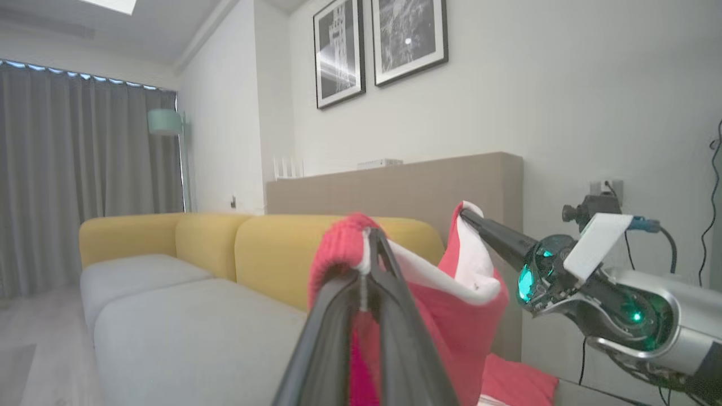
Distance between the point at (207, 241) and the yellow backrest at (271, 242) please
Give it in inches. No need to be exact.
32 in
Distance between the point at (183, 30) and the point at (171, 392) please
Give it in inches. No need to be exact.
122 in
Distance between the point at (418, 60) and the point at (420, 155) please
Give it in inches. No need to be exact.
17 in
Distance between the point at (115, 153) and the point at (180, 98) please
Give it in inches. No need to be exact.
35 in
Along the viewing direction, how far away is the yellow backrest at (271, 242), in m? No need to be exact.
1.25 m
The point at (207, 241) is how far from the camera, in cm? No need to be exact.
180 cm
